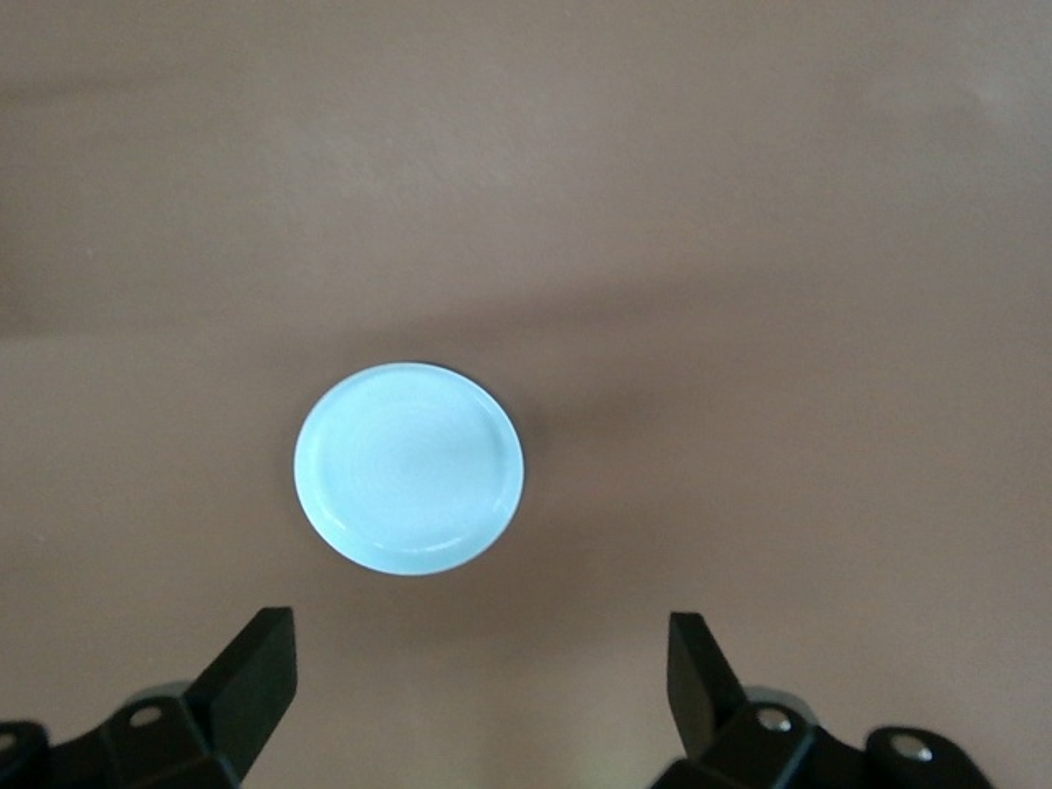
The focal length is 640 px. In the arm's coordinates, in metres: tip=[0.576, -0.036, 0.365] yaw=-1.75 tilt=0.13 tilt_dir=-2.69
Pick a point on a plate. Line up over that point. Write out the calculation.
Plate: pixel (406, 467)
Going straight down, the gripper lands at: (478, 372)
Gap right in the picture ≈ -0.062 m
Gap up in the picture ≈ -0.079 m
Picture right, in the arm's axes = (cos(yaw), sin(yaw)) = (cos(-1.75), sin(-1.75)) = (-0.178, -0.984)
Picture up, in the arm's axes = (-sin(yaw), cos(yaw)) = (0.984, -0.178)
Move = gap right · picture right + gap up · picture up = -0.062 · (-0.178, -0.984) + (-0.079) · (0.984, -0.178) = (-0.067, 0.075) m
New position = tip + move = (0.576, -0.036) + (-0.067, 0.075) = (0.509, 0.039) m
Distance to move = √((-0.067)² + 0.075²) = 0.101 m
Lined up to begin with (within 0.02 m)? 0.101 ≥ 0.02, so no
